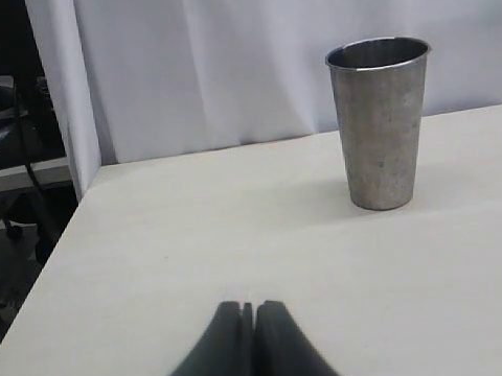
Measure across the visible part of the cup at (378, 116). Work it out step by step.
Real size ≈ 16.1 cm
Endpoints: (378, 39), (378, 209)
Apparent size = 209 - 39 = 170 px
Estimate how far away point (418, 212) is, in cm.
48.9
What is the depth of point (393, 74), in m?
0.421
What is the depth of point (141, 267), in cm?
48.8
